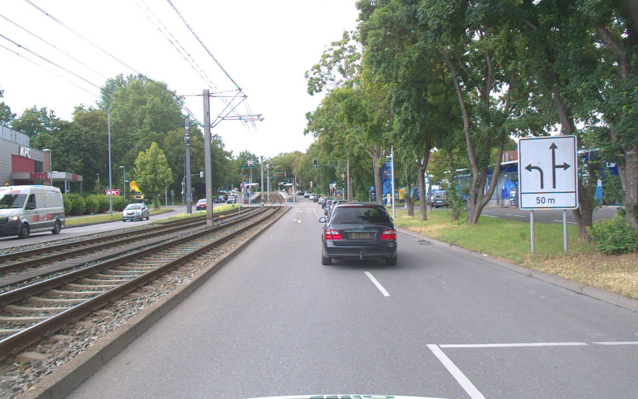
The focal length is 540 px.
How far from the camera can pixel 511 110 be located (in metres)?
20.4

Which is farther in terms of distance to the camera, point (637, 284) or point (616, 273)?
point (616, 273)

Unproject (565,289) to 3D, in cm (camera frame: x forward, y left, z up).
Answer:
(928, -417, -153)

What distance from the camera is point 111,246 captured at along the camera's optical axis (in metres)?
17.8

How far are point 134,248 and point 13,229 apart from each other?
12.2m

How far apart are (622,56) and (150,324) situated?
9788 millimetres

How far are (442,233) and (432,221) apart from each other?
6.63 metres

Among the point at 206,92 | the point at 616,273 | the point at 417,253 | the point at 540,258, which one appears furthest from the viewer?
the point at 206,92

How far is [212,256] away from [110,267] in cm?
277

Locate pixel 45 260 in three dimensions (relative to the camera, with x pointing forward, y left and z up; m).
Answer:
(15.13, 7.88, -1.72)

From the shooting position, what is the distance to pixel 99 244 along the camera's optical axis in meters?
20.1

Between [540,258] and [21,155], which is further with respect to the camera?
[21,155]

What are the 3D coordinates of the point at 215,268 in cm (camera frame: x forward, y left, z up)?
(1124, 227, -144)

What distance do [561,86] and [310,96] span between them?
35.1m

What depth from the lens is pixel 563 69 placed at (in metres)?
11.2

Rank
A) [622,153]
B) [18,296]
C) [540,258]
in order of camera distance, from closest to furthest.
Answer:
[18,296]
[622,153]
[540,258]

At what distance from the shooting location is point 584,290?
903 cm

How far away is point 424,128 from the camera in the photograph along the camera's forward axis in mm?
23384

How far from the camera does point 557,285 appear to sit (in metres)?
9.80

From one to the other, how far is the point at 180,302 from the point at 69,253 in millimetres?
10574

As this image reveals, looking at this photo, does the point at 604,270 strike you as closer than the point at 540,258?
Yes

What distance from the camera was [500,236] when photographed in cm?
1579

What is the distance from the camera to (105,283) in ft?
33.1
